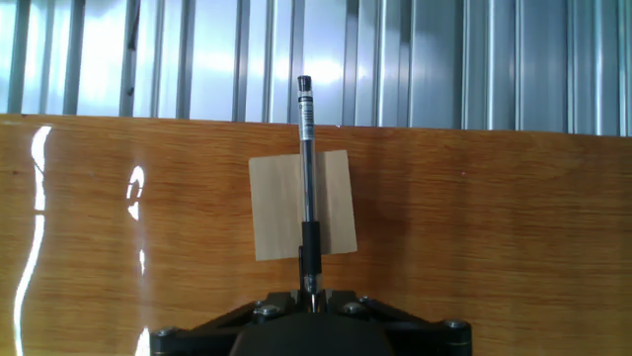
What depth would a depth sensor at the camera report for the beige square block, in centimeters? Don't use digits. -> Twenty-six centimetres.
